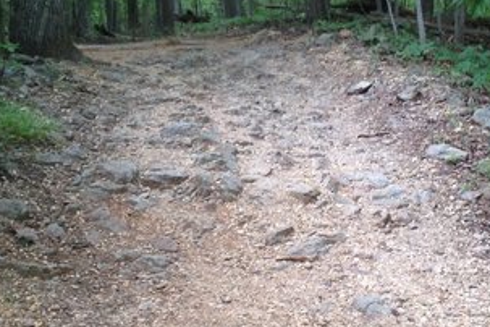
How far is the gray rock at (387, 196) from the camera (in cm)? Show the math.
Opposite edges: (370, 200), (408, 194)
Actual size ≈ 32.3 cm
Size in the image = √((408 − 370)² + (200 − 194)²) = 38 px
Focal length ≈ 760 px
Distance = focal length × actual size ÷ size in the image = 760 × 32.3 ÷ 38 = 646.0 cm
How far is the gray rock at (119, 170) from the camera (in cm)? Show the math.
Opposite edges: (99, 169), (139, 173)
Actual size ≈ 34.5 cm
Size in the image = √((139 − 99)² + (173 − 169)²) = 40 px
Distance = focal length × actual size ÷ size in the image = 760 × 34.5 ÷ 40 = 655.5 cm
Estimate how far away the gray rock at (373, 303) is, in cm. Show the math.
Opposite edges: (353, 304), (393, 304)
Actual size ≈ 25.3 cm
Size in the image = 393 − 353 = 40 px
Distance = focal length × actual size ÷ size in the image = 760 × 25.3 ÷ 40 = 480.7 cm
